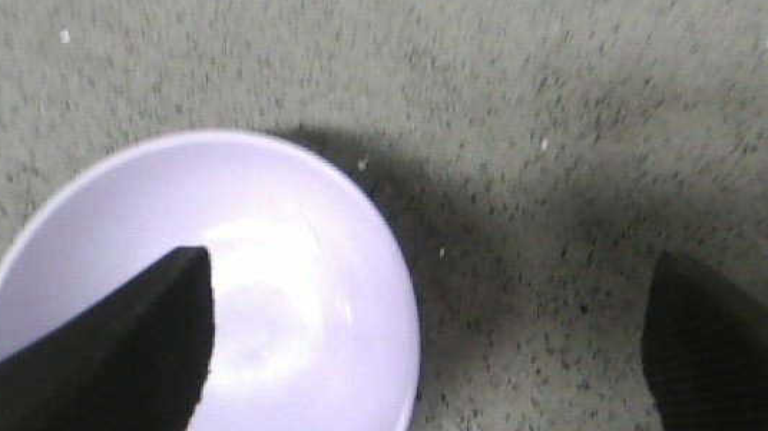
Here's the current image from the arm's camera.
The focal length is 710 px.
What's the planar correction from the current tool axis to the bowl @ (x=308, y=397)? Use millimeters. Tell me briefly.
Shift 43 millimeters to the left and 107 millimeters down.

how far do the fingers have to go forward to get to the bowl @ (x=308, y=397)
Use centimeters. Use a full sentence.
Projected onto the approach axis, the distance from the fingertips to the bowl @ (x=308, y=397) comes to 9.7 centimeters.

